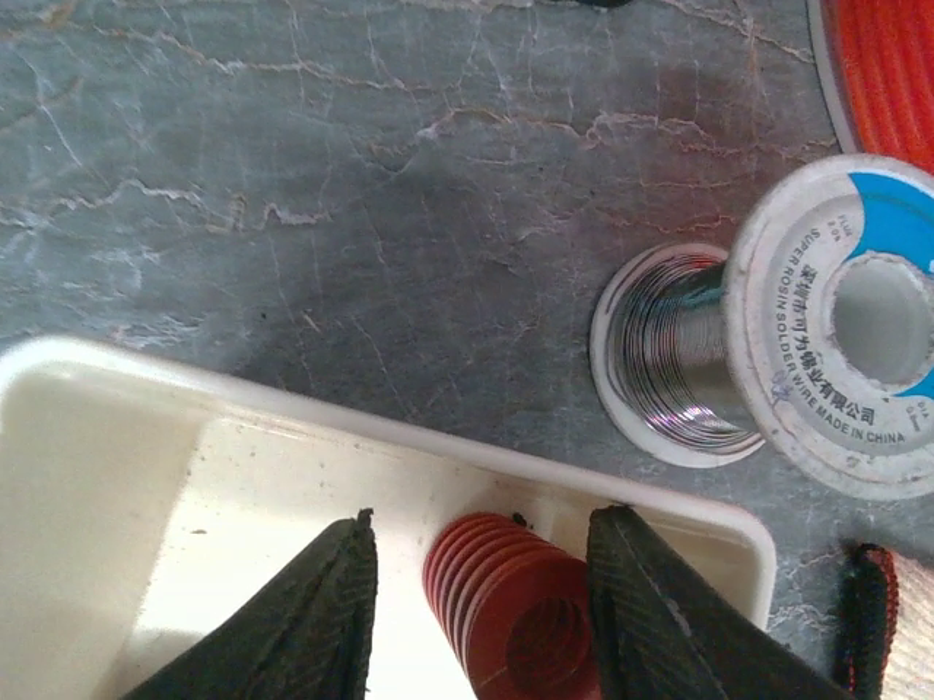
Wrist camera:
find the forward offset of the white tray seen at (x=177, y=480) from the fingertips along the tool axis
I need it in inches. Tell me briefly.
About 1.0 inches along the axis.
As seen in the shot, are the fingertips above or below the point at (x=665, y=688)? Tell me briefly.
The fingertips appear above the point at (x=665, y=688) in the shot.
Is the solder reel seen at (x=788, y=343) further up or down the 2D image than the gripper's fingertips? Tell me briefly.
In the 2D image, the solder reel seen at (x=788, y=343) appears further up.
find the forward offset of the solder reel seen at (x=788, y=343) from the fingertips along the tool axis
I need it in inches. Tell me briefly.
About 0.7 inches along the axis.
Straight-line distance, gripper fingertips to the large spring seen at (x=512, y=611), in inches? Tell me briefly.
My estimate: 0.5 inches.
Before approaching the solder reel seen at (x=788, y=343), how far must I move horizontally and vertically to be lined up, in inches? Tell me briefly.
Approximately 2.2 inches to the right and 1.1 inches up.
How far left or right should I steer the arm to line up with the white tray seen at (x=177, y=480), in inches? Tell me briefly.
Around 2.5 inches to the left.
